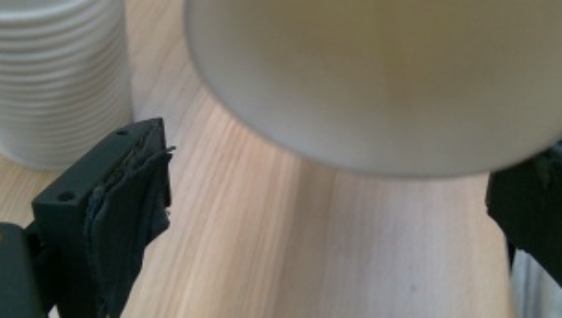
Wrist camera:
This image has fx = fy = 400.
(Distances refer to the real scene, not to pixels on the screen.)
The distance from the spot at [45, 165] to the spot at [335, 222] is 15.6 cm.
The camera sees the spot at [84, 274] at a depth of 7.2 cm.
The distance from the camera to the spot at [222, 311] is 19.3 cm.
